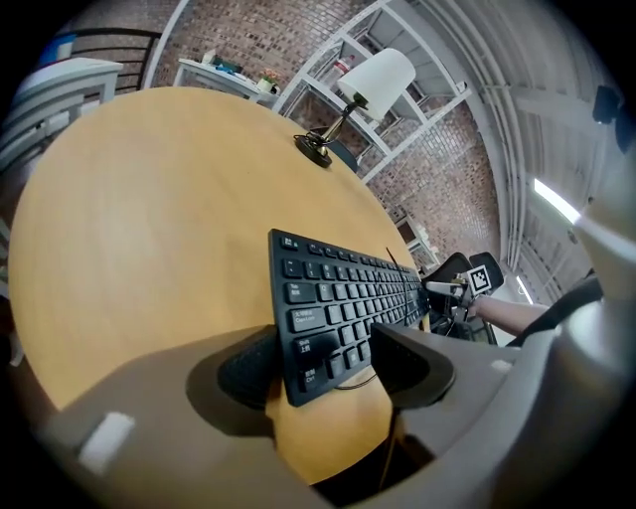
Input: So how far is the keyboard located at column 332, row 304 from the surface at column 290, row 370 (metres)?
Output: 0.061 metres
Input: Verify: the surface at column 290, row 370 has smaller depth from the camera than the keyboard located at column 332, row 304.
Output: yep
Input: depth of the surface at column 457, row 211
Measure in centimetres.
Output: 199.5 centimetres
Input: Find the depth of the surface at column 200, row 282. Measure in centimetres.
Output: 8.9 centimetres
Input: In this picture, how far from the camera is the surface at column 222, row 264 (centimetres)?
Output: 10.8 centimetres
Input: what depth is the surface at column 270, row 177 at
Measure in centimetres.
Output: 22.1 centimetres
